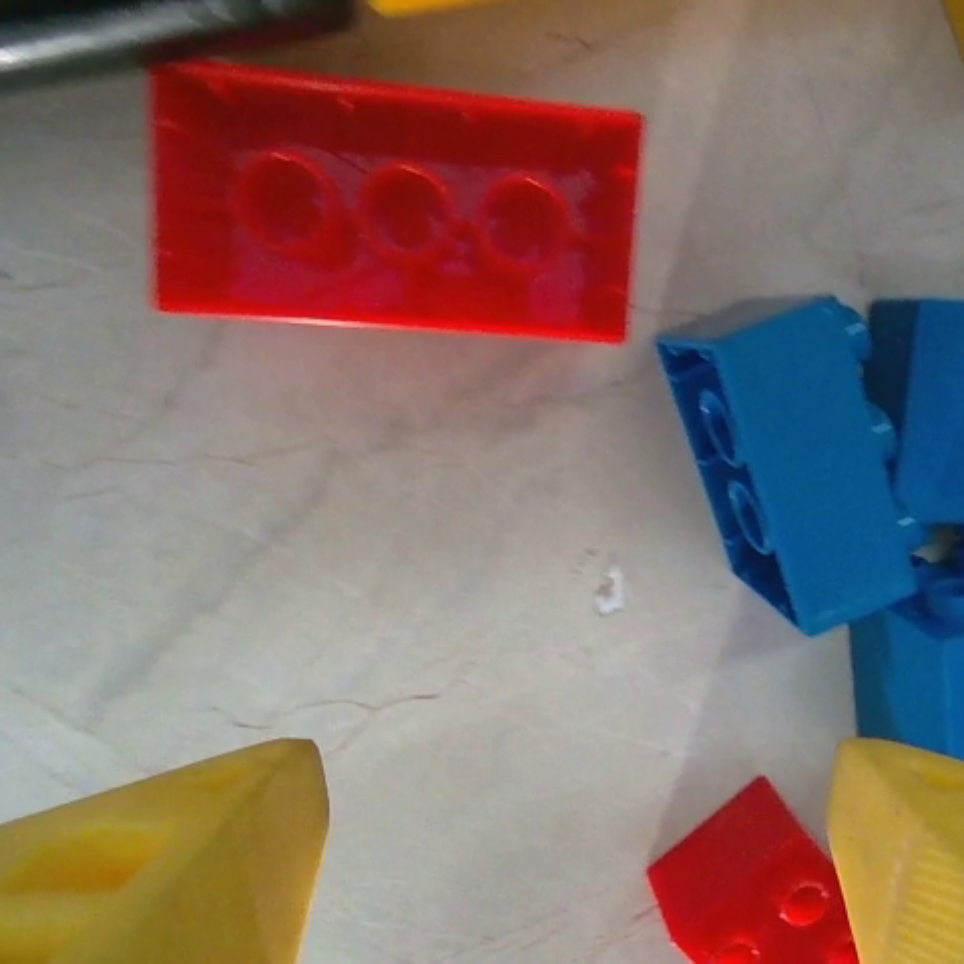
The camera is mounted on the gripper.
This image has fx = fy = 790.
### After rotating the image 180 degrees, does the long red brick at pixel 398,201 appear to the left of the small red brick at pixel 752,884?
No.

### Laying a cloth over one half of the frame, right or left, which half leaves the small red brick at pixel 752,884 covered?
Right.

